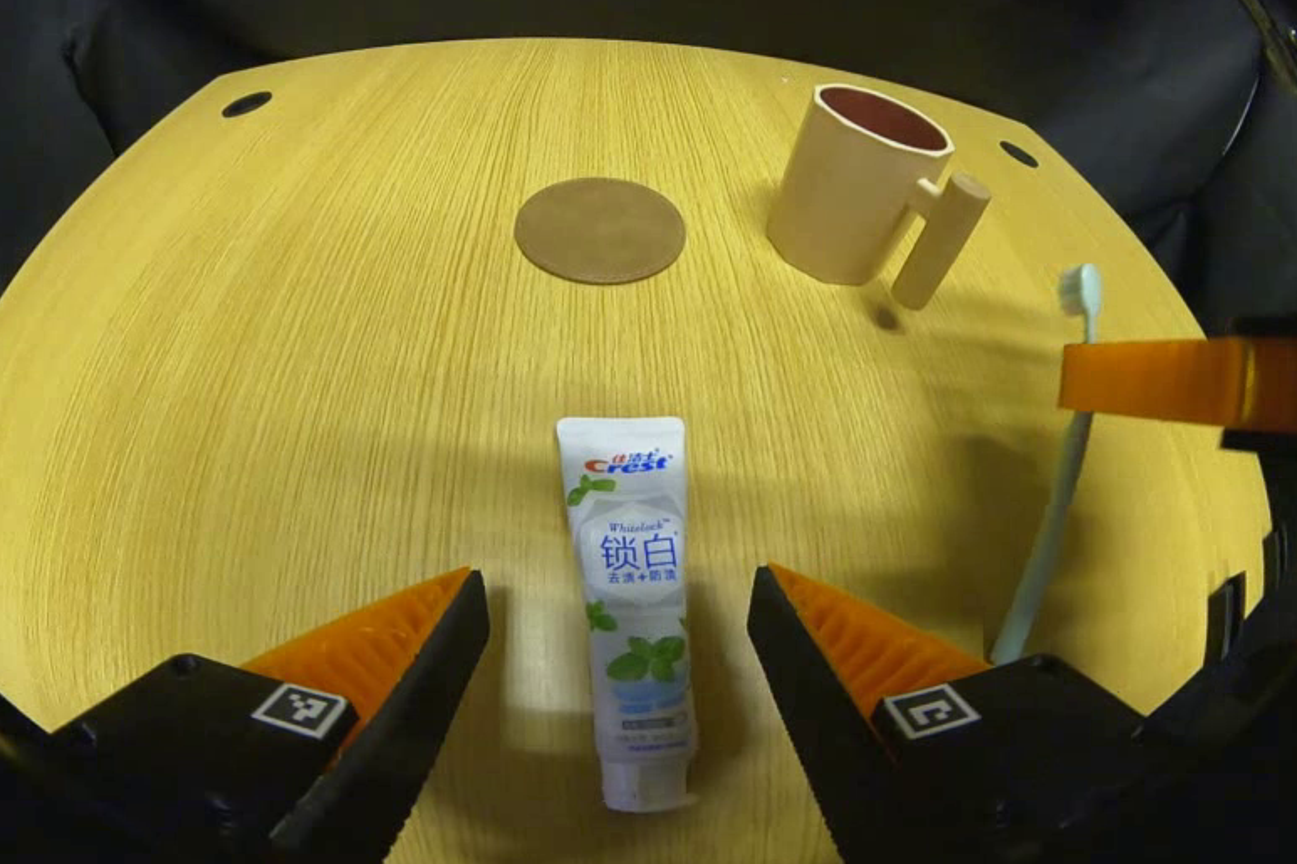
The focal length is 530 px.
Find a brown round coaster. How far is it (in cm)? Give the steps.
Location: (599, 230)
Opposite edges: (514, 230), (687, 230)
Apparent size = 687 − 514 = 173 px
True size ≈ 8.4 cm
Distance from the camera = focal length × true size ÷ apparent size = 530 × 8.4 ÷ 173 = 25.7 cm
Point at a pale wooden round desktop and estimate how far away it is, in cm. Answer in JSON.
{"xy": [265, 390], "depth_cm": 17.6}
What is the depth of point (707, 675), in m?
0.137
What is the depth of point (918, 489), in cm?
18.3
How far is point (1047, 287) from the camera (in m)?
0.276
